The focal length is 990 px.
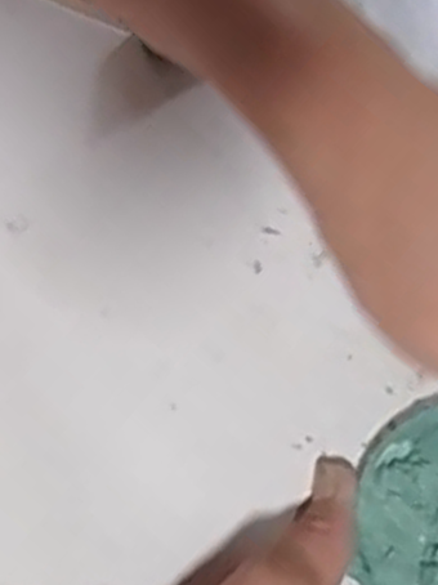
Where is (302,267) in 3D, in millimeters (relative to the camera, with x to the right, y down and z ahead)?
(30, -10, 365)

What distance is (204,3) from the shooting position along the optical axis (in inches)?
10.55

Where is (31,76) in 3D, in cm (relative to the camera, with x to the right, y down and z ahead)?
(-7.4, -8.5, 38.0)

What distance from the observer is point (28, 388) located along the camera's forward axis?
1.153 feet

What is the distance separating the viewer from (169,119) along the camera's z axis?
1.244 feet

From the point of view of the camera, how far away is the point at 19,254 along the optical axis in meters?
0.36

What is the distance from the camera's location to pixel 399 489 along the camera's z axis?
343 mm

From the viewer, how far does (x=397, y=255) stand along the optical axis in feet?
0.86

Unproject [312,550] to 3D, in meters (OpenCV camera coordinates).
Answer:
(0.028, 0.077, 0.315)

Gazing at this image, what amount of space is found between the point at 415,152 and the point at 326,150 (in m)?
0.02

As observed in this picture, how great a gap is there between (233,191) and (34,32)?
0.344 feet

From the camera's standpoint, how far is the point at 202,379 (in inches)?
13.84

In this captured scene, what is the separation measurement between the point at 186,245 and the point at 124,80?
0.07 metres

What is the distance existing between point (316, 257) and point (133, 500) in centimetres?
10.6

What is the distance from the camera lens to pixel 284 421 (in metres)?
0.35

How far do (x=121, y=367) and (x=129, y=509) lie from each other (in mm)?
47

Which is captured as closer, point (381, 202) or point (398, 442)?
point (381, 202)

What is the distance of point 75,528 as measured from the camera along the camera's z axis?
0.34 meters

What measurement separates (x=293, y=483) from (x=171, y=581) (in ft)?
0.17
